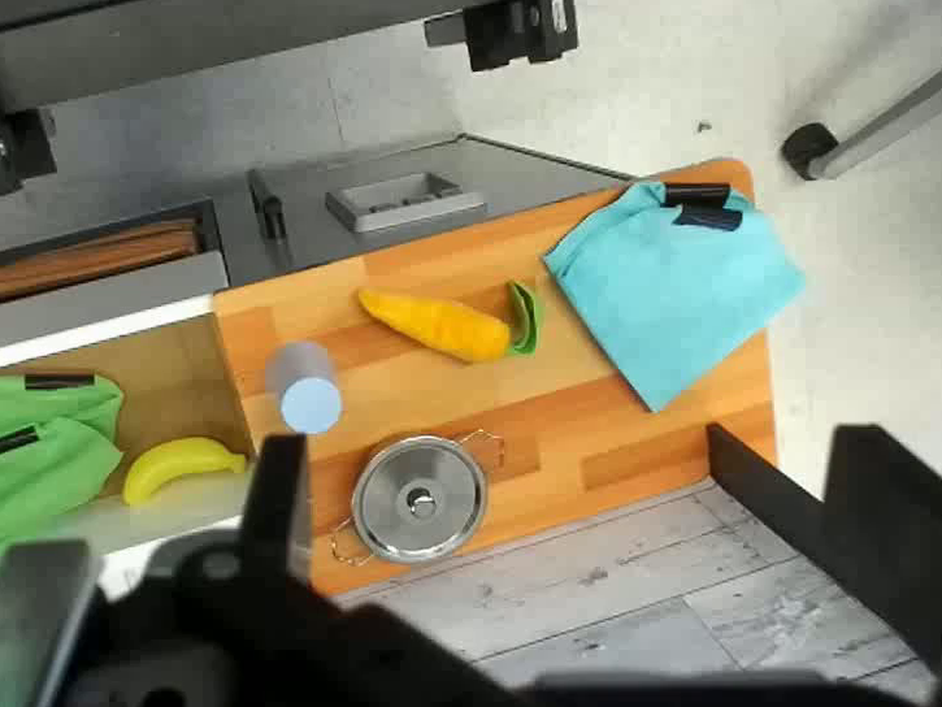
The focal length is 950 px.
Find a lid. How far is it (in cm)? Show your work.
Pixel: (437, 517)
Edge pixels: (352, 499), (486, 499)
Apparent span = 486 − 352 = 134 px
Actual span ≈ 10.0 cm
Distance = focal length × actual span ÷ apparent span = 950 × 10.0 ÷ 134 = 70.9 cm
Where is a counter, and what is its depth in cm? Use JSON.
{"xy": [551, 423], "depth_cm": 71.3}
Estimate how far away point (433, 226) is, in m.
0.678
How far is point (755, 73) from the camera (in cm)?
125.3
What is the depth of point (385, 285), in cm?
65.8
